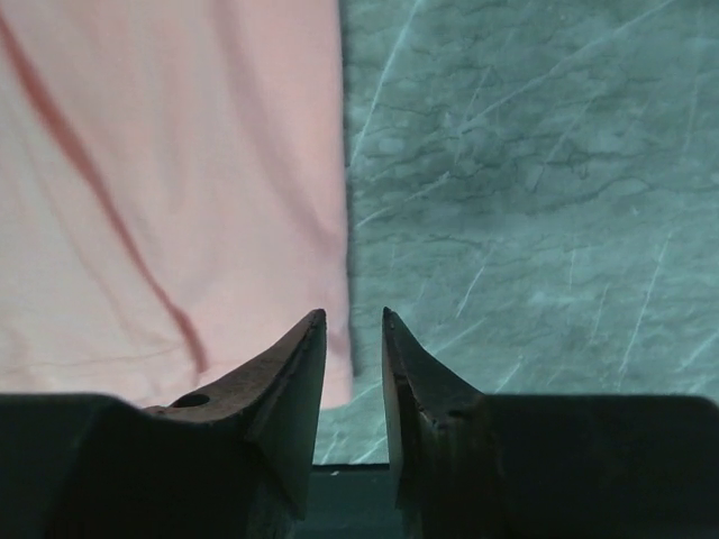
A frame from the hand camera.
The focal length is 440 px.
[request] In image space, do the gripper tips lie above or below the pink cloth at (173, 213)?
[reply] Below
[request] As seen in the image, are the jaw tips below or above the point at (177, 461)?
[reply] Above
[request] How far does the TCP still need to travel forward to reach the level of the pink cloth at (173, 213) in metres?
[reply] 0.054 metres
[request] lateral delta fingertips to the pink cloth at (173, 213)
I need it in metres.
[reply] Left: 0.077 metres
